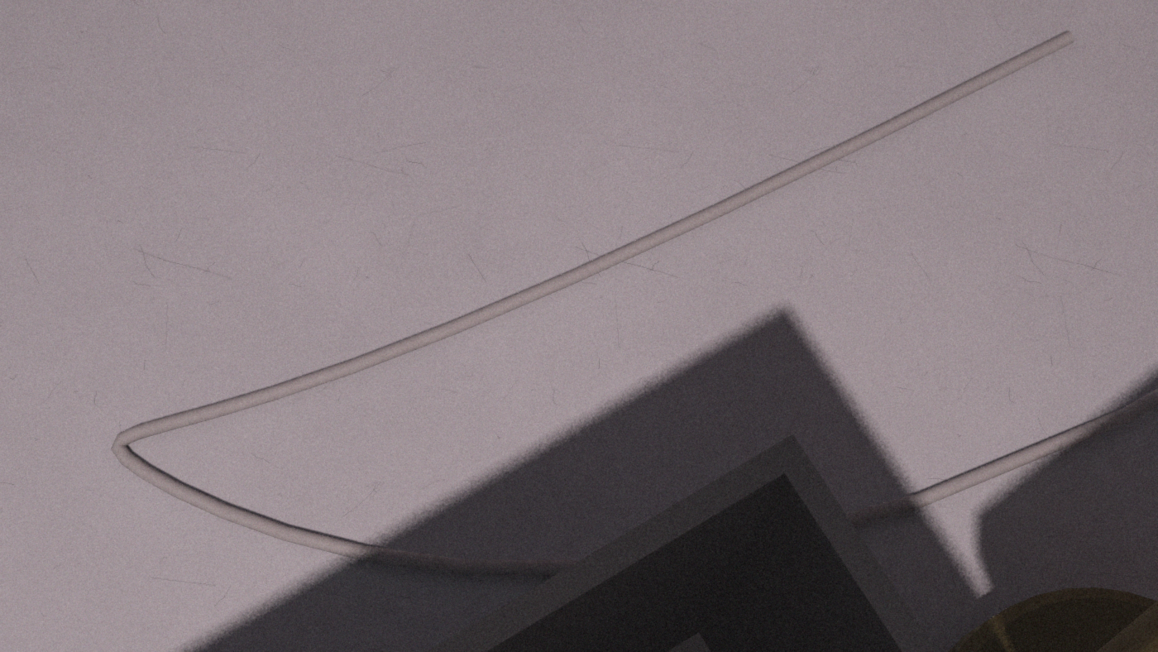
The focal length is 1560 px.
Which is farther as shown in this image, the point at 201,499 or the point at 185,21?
the point at 185,21

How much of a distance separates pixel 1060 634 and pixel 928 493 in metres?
0.068

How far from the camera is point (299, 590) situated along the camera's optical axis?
527 mm

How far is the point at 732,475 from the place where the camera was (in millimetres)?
315

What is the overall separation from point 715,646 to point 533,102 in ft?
0.705

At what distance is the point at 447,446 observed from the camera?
1.784 ft

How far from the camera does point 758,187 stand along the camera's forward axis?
1.876 feet

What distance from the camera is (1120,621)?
49.0 centimetres

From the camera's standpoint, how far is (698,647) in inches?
20.41

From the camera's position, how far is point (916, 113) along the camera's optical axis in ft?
1.911

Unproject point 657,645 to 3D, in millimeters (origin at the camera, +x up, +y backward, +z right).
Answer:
(-99, -483, 24)

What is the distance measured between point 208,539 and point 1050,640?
27.8cm

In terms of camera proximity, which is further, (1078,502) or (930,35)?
(930,35)

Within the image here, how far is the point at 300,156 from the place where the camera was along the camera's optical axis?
1.904 ft

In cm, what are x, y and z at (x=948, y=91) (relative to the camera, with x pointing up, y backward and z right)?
(8.8, -58.6, 13.9)

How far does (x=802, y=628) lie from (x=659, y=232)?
221mm

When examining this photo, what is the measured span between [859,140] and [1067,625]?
0.191 metres

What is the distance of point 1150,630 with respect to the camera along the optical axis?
0.328 meters

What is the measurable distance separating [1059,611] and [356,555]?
0.751ft

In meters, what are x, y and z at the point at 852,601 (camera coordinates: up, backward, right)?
(-0.056, -0.318, 0.056)
